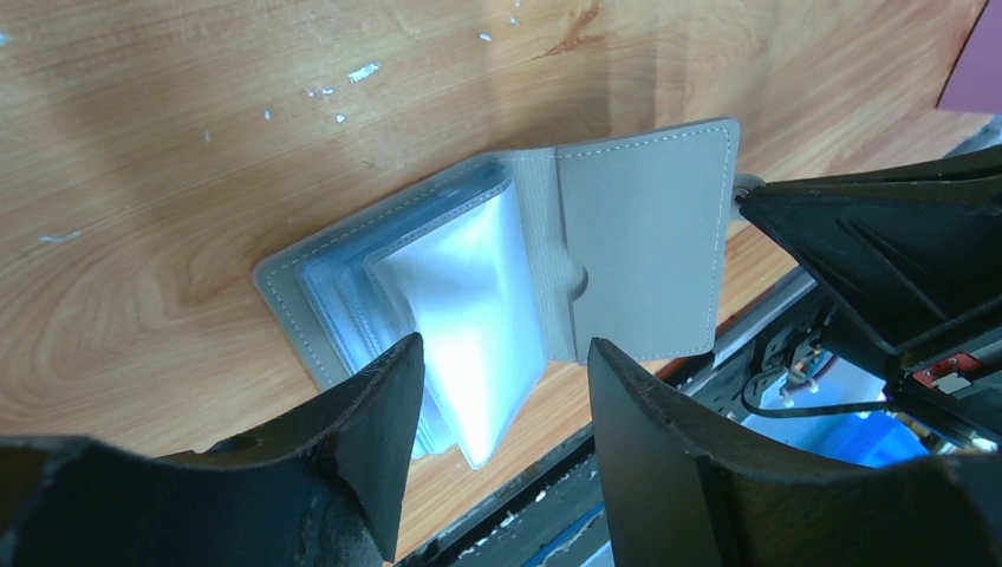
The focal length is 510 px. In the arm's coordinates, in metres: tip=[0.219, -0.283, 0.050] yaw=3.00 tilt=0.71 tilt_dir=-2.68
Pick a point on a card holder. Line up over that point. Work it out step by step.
Card holder: at (547, 248)
Where the gripper would land: (468, 316)
Gap right in the picture ~ 0.038 m
Gap up in the picture ~ 0.011 m
Picture right, in the arm's axes = (cos(yaw), sin(yaw)) = (cos(3.00), sin(3.00)) = (-0.990, 0.141)
Picture up, in the arm's axes = (-sin(yaw), cos(yaw)) = (-0.141, -0.990)
Move = gap right * picture right + gap up * picture up = 0.038 * (-0.990, 0.141) + 0.011 * (-0.141, -0.990) = (-0.039, -0.006) m
Goal = tip + move = (0.219, -0.283) + (-0.039, -0.006) = (0.180, -0.289) m
Distance to move = sqrt((-0.039)**2 + (-0.006)**2) = 0.039 m
Lined up before moving (within 0.02 m)? 0.039 >= 0.02, so no
